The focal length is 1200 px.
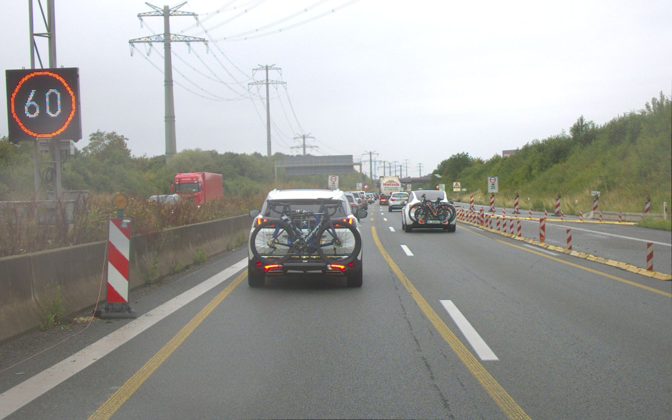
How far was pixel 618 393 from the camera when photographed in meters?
9.19

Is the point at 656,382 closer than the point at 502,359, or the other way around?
the point at 656,382

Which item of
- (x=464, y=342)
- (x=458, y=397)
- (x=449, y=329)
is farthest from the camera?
(x=449, y=329)

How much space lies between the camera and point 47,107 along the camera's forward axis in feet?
61.3

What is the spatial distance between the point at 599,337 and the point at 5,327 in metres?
6.07

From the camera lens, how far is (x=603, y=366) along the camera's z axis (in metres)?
10.6

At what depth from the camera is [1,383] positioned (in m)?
9.53

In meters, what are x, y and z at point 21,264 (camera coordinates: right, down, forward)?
(-3.27, 0.61, 12.55)

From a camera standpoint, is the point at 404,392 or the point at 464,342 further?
the point at 464,342

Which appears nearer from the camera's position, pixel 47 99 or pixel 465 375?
pixel 465 375

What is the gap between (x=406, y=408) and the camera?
8.56 metres

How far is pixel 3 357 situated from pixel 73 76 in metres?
8.42

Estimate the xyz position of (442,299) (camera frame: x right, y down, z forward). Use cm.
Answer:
(156, 132, 1710)

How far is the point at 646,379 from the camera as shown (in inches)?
391

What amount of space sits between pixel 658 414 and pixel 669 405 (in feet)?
1.10

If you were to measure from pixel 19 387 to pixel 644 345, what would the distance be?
607 centimetres

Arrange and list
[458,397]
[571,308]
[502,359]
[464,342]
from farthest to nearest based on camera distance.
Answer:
[571,308] > [464,342] > [502,359] > [458,397]

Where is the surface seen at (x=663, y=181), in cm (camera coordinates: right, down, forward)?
(2112, -154, 7694)

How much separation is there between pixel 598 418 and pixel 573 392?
909mm

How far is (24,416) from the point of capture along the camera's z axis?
819cm

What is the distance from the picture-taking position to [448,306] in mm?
16028

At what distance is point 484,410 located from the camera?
8.44 metres

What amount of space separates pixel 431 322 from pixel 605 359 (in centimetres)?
338
